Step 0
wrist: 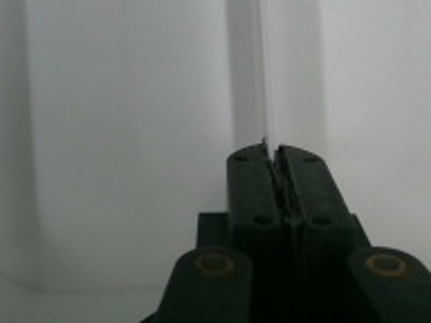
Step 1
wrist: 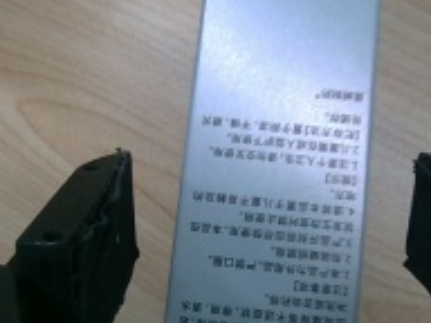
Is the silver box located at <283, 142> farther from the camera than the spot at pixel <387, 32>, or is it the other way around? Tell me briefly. the spot at pixel <387, 32>
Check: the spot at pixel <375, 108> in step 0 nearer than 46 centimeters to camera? yes
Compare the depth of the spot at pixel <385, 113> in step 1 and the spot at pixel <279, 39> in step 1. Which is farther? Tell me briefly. The spot at pixel <385, 113> in step 1 is further.
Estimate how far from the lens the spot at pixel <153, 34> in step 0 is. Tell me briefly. Depth: 20.5 centimeters.
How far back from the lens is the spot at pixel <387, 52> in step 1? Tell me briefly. Somewhere near 18.2 centimeters.
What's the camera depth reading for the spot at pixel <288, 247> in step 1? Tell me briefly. That's 8.8 centimeters.
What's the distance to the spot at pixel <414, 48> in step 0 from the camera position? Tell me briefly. Looks like 19.9 centimeters.
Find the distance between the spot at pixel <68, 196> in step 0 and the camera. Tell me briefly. It's roughly 20.8 centimeters from the lens.
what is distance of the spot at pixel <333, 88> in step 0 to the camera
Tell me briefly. About 20.1 centimeters from the camera.
